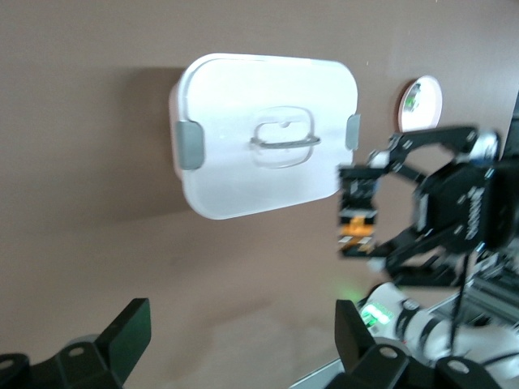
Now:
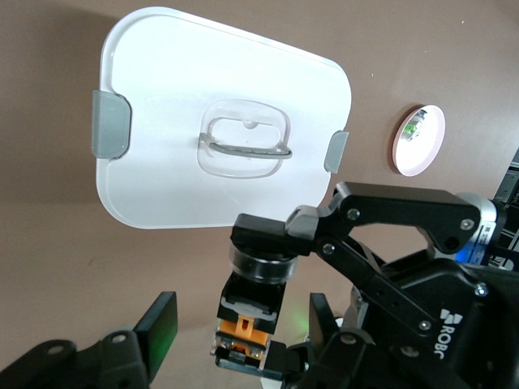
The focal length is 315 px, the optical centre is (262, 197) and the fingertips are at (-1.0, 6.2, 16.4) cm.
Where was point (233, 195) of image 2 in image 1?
[281, 181]
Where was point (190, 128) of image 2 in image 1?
[243, 136]
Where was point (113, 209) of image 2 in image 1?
[200, 207]
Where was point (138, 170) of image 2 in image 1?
[213, 174]
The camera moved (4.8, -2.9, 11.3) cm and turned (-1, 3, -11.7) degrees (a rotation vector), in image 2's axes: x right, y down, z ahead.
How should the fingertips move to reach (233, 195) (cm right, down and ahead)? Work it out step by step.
Same point in image 1: (281, 181)
Lens distortion: small
Without the rotation = (281, 181) rotated by (1, -3, 11.7) degrees = (268, 178)
Parallax in x = 268 - 233 = 35 px
Pixels from centre = 268 - 262 = 6 px
Depth = (focal length · move right - pixels from centre · move ahead) / parallax = (315 · 4.8 - 6 · 11.3) / 35 = (1512 - 67.8) / 35 = 1444.2 / 35 = 41.3 cm
Right of the camera = (x - centre x) · depth / focal length = (233 - 262) · 41.3 / 315 = -3.8 cm
Down from the camera = (y - centre y) · depth / focal length = (195 - 197) · 41.3 / 315 = -0.3 cm
Offset = (right, down, depth) - fingertips = (-3.8, -0.3, 41.3) - (-1.0, 6.2, 16.4) = (-2.8, -6.5, 24.9) cm
Would closing now pinch that exact spot? no
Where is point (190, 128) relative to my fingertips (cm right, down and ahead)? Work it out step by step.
Same point in image 1: (243, 136)
Lens distortion: small
Without the rotation = (243, 136) rotated by (1, -3, 11.7) degrees = (240, 126)
Parallax in x = 240 - 190 = 50 px
Pixels from centre = 240 - 262 = -22 px
Depth = (focal length · move right - pixels from centre · move ahead) / parallax = (315 · 4.8 - (-22) · 11.3) / 50 = (1512 - (-248.6)) / 50 = 1760.6 / 50 = 35.2 cm
Right of the camera = (x - centre x) · depth / focal length = (190 - 262) · 35.2 / 315 = -8.0 cm
Down from the camera = (y - centre y) · depth / focal length = (128 - 197) · 35.2 / 315 = -7.7 cm
Offset = (right, down, depth) - fingertips = (-8.0, -7.7, 35.2) - (-1.0, 6.2, 16.4) = (-7.0, -13.9, 18.8) cm
Would closing now pinch that exact spot? no
